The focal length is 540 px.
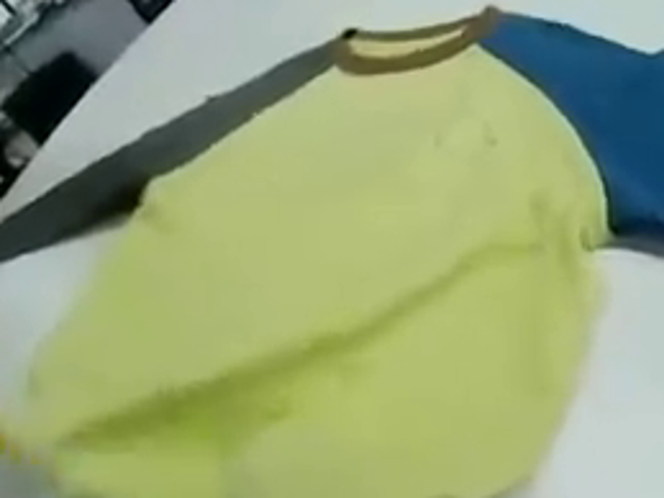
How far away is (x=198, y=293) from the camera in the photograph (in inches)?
12.31

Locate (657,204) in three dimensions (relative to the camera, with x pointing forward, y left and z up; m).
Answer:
(0.207, -0.143, 0.023)

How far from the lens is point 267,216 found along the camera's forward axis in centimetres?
32.7

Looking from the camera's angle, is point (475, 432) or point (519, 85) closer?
point (475, 432)

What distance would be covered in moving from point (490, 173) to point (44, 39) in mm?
2666

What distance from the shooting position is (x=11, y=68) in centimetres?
249.9

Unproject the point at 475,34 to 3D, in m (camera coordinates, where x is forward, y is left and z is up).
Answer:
(0.349, -0.101, 0.151)

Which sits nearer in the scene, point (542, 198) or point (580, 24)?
point (542, 198)

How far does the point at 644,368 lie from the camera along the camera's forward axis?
0.176 metres

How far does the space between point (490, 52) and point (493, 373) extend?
8.81 inches

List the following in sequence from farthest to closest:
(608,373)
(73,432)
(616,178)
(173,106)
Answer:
(173,106)
(73,432)
(616,178)
(608,373)

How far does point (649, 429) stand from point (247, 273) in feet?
0.728

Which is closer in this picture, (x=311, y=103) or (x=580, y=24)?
(x=580, y=24)

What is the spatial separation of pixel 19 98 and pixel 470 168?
2.781m

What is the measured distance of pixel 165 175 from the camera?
416 millimetres

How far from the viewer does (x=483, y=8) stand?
380 millimetres

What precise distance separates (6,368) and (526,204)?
39.7cm

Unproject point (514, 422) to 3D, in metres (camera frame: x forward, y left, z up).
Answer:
(0.185, -0.068, -0.062)

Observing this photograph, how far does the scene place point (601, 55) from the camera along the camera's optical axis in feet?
0.938

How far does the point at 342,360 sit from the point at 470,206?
0.316 ft

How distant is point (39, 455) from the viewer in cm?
27.8

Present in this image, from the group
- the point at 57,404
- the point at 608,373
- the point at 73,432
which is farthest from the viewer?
the point at 57,404

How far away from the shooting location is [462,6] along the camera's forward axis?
39.3cm
